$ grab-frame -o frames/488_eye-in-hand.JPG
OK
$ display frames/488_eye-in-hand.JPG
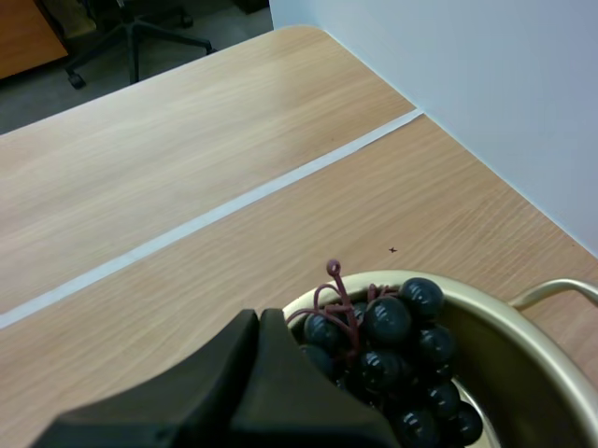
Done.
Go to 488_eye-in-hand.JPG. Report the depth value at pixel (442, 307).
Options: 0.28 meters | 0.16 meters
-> 0.16 meters
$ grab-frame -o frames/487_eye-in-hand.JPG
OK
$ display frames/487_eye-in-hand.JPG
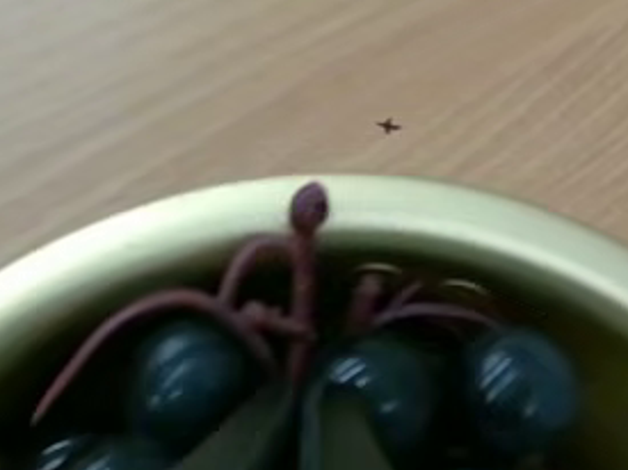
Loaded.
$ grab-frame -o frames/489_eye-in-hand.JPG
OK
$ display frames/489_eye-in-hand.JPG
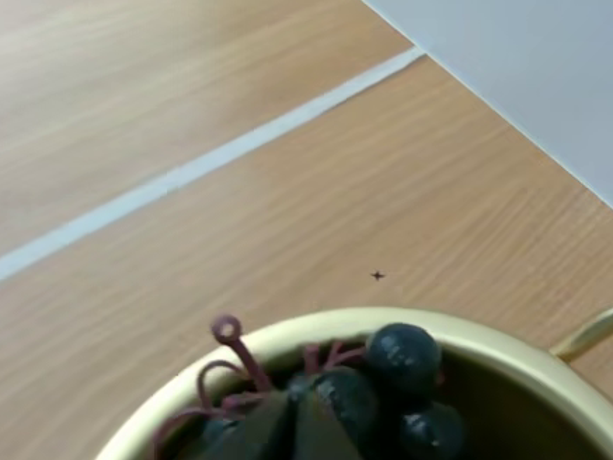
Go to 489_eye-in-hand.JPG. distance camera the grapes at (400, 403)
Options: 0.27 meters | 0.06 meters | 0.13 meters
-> 0.13 meters
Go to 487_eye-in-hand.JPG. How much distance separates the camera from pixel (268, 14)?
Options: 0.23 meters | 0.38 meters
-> 0.23 meters
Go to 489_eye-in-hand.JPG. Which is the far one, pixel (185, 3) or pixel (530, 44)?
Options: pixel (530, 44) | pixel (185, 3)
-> pixel (185, 3)
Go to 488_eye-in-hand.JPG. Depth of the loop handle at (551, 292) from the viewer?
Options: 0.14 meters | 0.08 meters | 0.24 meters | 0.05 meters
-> 0.24 meters
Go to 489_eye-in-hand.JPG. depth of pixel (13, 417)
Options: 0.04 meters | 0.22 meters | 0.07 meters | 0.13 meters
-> 0.22 meters
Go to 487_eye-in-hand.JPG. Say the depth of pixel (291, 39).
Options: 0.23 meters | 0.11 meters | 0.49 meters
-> 0.23 meters
